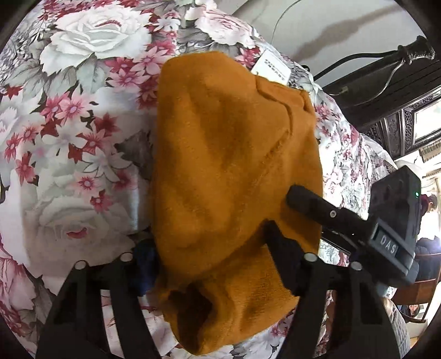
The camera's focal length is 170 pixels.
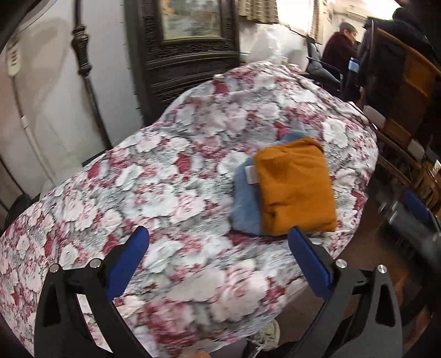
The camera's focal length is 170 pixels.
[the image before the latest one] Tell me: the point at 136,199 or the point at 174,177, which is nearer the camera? point at 174,177
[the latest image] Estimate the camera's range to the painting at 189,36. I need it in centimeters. 67.6
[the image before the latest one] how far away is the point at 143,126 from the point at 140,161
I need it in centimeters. 3.2
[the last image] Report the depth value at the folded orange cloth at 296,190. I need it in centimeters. 38.7
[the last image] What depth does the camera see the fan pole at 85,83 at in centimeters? 55.9
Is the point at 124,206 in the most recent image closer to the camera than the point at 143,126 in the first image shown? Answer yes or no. No
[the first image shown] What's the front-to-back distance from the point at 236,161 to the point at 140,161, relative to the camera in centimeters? 3.1
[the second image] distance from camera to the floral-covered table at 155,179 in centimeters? 61.9
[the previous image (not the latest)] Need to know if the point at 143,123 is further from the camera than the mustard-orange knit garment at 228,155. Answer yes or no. Yes
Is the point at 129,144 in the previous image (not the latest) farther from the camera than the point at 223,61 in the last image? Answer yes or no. No
